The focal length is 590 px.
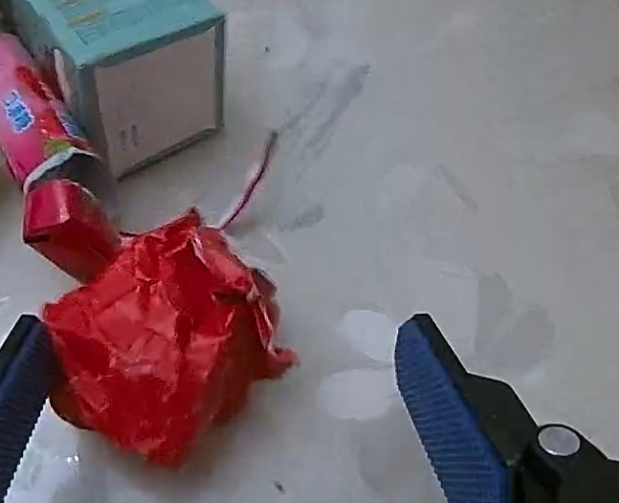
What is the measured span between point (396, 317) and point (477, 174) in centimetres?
6.6

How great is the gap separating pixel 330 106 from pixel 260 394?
11.1 centimetres

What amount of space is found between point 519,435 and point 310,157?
0.424 feet

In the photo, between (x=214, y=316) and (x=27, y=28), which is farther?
(x=27, y=28)

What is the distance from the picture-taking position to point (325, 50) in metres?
0.229

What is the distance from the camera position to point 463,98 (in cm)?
22.1

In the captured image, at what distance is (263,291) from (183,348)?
0.022m

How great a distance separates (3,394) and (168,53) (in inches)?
4.22

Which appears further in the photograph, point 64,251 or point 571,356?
point 571,356

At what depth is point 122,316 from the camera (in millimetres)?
115

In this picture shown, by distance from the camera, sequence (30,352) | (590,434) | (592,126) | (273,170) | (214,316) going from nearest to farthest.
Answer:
1. (30,352)
2. (214,316)
3. (590,434)
4. (273,170)
5. (592,126)

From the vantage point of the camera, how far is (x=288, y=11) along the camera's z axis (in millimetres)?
243

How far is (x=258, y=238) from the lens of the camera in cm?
17.3

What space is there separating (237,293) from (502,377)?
0.268 ft

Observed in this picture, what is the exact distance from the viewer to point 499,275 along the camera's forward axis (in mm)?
175

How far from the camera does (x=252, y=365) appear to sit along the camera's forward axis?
129mm

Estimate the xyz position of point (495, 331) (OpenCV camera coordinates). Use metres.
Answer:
(0.054, 0.024, 0.163)

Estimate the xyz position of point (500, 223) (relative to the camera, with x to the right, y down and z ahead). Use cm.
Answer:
(6.3, -0.8, 18.6)

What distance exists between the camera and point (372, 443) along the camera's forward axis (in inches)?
5.56

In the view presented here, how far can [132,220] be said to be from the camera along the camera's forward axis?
171 millimetres

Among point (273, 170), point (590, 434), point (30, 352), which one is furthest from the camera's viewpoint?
point (273, 170)

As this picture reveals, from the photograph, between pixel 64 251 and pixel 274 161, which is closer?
pixel 64 251

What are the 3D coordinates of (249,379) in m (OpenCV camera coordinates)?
(-0.013, 0.029, 0.131)
